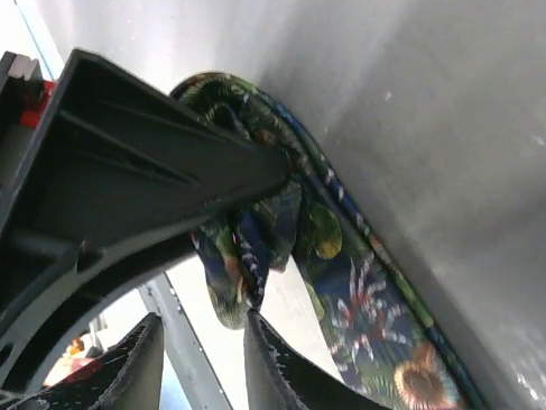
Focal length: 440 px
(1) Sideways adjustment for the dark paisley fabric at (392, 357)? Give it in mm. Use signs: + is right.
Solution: 59
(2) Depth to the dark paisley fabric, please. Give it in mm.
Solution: 137
